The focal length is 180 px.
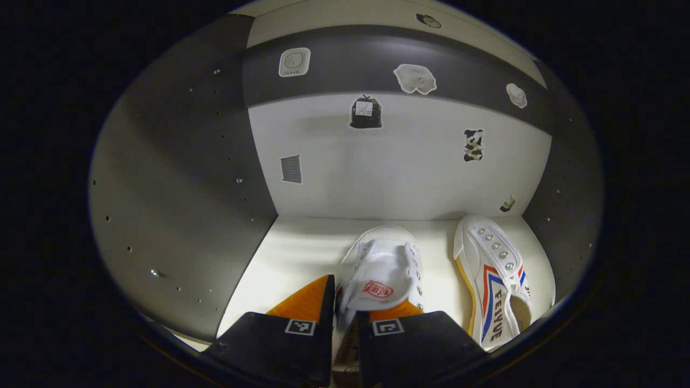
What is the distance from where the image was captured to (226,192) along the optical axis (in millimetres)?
163

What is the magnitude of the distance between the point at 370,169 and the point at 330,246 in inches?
5.16

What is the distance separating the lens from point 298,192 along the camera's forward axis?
257 mm

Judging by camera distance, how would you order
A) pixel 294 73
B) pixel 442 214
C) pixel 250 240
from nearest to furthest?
pixel 294 73 → pixel 250 240 → pixel 442 214

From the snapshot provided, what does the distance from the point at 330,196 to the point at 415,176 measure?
12.5cm

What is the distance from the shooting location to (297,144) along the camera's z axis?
21.1cm

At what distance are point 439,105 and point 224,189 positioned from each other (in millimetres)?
270

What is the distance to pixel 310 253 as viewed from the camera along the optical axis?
0.221 m

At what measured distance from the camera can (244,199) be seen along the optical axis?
196 mm

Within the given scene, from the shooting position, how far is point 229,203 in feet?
0.556

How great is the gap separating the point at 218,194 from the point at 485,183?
356 mm

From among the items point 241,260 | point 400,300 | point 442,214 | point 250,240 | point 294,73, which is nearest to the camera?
point 400,300

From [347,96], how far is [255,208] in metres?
0.206

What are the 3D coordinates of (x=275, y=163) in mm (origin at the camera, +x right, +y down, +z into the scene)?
(-100, -52, 231)

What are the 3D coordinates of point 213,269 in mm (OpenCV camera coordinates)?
(-141, 90, 127)

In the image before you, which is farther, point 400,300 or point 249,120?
point 249,120

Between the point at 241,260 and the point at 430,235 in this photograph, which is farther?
the point at 430,235

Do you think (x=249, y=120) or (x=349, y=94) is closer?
(x=349, y=94)

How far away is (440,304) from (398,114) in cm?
25.4

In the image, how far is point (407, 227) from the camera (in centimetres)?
25.3

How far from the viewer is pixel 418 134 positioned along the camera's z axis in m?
0.182

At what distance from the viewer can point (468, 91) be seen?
0.130 metres

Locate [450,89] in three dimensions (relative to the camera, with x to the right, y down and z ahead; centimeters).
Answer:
(12.6, -14.3, 13.6)
